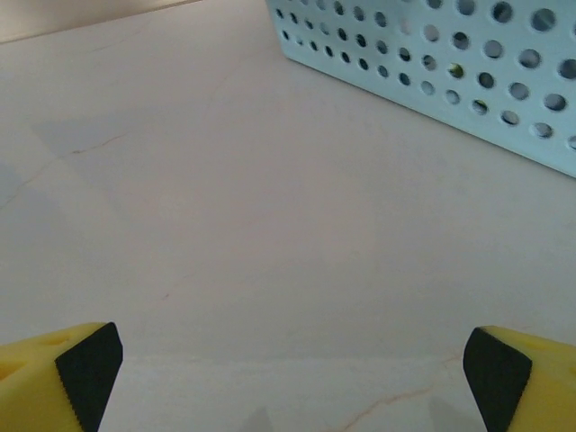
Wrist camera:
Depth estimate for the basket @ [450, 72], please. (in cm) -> 18 cm
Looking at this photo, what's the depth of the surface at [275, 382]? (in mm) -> 141 mm
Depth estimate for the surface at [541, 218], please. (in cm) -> 16 cm
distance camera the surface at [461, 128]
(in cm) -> 19 cm
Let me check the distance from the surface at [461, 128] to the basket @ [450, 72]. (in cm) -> 3 cm
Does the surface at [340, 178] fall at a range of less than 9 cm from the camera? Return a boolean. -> false
